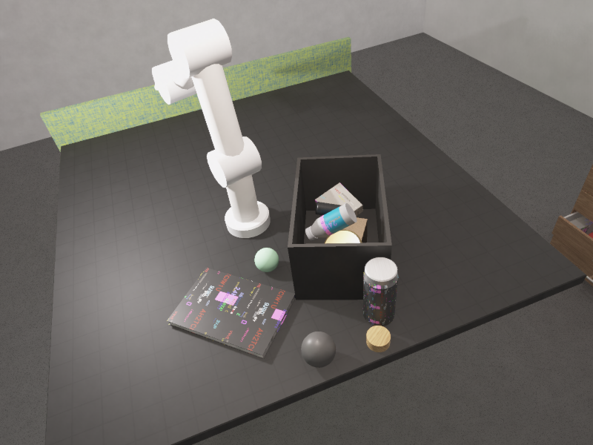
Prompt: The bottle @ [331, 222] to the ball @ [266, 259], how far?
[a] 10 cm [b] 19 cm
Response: [b] 19 cm

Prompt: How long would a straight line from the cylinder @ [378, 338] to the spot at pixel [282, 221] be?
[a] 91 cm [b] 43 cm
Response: [b] 43 cm

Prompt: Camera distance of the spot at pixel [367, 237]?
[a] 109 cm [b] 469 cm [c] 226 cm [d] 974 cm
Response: [a] 109 cm

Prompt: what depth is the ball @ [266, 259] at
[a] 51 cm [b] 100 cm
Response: [b] 100 cm

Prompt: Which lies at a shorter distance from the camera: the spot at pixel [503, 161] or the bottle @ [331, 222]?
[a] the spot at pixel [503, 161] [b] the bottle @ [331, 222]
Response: [b] the bottle @ [331, 222]

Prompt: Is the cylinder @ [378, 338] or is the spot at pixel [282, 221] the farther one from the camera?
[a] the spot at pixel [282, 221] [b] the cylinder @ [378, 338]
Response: [a] the spot at pixel [282, 221]

